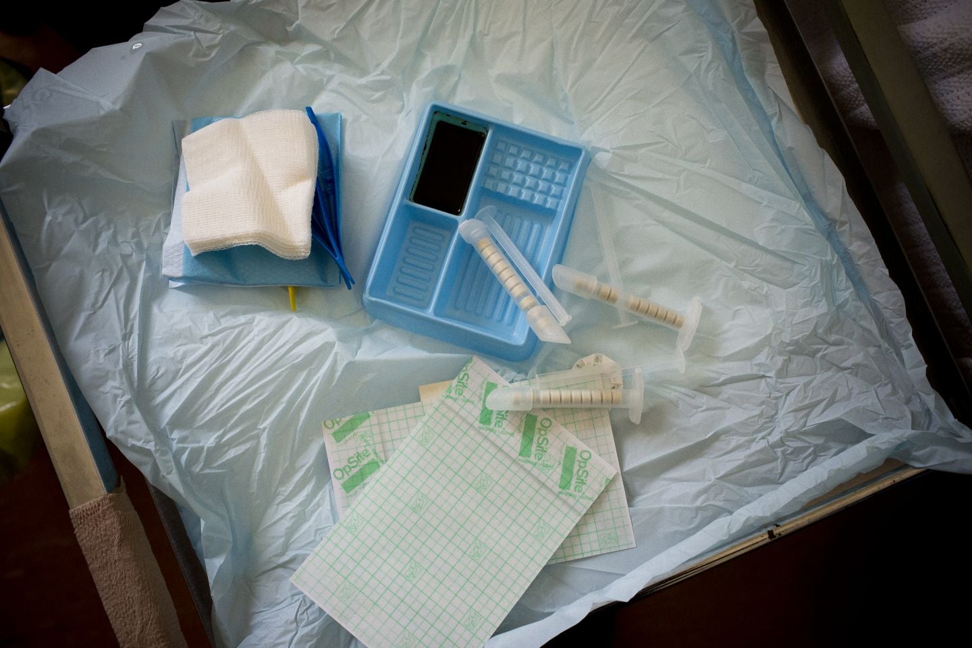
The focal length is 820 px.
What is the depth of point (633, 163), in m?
0.65
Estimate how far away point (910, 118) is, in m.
0.54
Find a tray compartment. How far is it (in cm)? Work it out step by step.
Position in the image: (414, 256)
Edge pixels: (397, 302), (433, 210)
Span in pixels = sqrt((433 - 397)^2 + (302 - 210)^2) = 99 px
Real span ≈ 7.7 cm
Distance from the camera = focal length * real span / span in pixels = 820 * 7.7 / 99 = 63.8 cm
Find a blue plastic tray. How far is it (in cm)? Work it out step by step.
Position in the image: (449, 264)
Edge pixels: (418, 332), (538, 134)
Span in pixels = sqrt((538 - 418)^2 + (332 - 134)^2) = 232 px
Real span ≈ 18.1 cm
Distance from the camera = focal length * real span / span in pixels = 820 * 18.1 / 232 = 64.0 cm
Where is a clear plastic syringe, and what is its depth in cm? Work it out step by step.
Position in the image: (570, 398)
Edge pixels: (486, 398), (644, 396)
Span in pixels = sqrt((644 - 486)^2 + (398 - 396)^2) = 158 px
Real span ≈ 11.7 cm
Distance from the camera = focal length * real span / span in pixels = 820 * 11.7 / 158 = 60.7 cm
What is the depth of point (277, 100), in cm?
64.8
